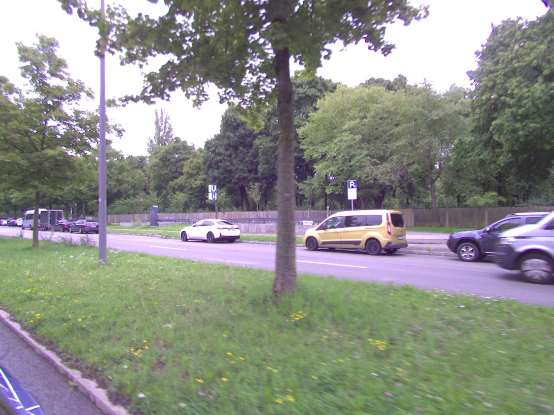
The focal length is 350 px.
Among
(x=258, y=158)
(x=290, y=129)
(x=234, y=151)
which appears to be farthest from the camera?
(x=234, y=151)

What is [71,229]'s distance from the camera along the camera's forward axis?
36767 mm

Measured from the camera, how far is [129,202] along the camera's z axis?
62.9m

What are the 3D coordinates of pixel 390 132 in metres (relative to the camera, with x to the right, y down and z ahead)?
(10.20, -6.54, 30.98)

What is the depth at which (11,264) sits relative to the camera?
8932 mm

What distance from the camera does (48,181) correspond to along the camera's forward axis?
12.9m

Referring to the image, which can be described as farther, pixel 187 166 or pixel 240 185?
pixel 187 166

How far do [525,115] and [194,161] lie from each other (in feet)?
171

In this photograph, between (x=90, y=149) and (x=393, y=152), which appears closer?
(x=90, y=149)

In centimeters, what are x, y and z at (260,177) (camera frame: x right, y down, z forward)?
(-223, -412, 4827)

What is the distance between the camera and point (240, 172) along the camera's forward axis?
52.1m

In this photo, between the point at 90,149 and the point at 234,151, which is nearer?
the point at 90,149

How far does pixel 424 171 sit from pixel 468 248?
51.8 ft

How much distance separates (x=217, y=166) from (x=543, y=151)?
4090 cm

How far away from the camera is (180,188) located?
212ft

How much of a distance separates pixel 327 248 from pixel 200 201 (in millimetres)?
47893

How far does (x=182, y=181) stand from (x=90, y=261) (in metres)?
52.7

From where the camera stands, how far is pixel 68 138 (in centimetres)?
1219

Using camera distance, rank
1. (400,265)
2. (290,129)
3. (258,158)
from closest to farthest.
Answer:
1. (290,129)
2. (400,265)
3. (258,158)

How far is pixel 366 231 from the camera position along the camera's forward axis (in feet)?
46.1

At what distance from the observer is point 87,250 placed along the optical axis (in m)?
12.5

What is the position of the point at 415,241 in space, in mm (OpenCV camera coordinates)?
(7290, 1749, 18183)

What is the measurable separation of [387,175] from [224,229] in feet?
41.9
